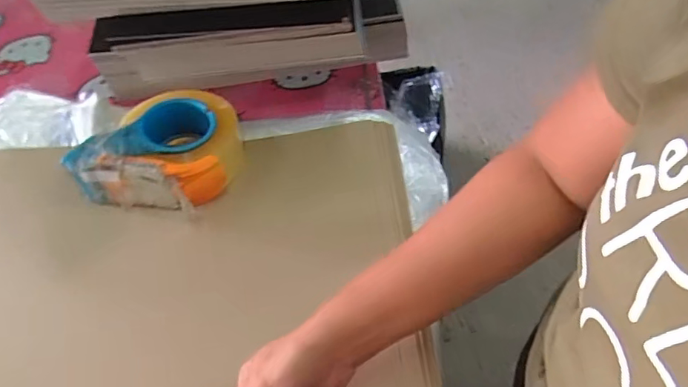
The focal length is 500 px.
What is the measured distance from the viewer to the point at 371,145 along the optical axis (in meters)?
0.575

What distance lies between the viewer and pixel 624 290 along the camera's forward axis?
23.1 centimetres

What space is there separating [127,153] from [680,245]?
46.5cm

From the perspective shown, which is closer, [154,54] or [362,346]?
[362,346]

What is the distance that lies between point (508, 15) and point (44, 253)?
2.008 meters

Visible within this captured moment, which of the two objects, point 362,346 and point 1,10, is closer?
point 362,346

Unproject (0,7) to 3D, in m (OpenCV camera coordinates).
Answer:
(-0.522, -0.283, 0.759)

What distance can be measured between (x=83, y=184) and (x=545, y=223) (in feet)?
1.424

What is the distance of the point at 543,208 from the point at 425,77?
0.932 metres

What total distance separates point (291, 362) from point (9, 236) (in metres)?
0.365

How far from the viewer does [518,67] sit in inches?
71.29

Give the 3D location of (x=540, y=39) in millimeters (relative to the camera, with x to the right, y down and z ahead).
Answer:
(797, -623, 2026)

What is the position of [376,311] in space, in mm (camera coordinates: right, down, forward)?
(24, 87, 368)

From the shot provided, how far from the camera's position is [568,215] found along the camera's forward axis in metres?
0.365

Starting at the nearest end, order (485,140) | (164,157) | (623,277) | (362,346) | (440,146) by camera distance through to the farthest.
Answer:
1. (623,277)
2. (362,346)
3. (164,157)
4. (440,146)
5. (485,140)

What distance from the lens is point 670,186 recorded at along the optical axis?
220mm

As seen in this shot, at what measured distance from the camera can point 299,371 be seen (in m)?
0.355

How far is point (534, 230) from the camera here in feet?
1.209

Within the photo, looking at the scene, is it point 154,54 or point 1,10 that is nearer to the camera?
point 154,54

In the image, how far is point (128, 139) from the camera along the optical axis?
50.9cm

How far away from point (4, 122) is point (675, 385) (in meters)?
0.690

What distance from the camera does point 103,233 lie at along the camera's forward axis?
0.525 meters

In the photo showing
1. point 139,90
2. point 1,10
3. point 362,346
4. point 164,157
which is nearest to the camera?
point 362,346
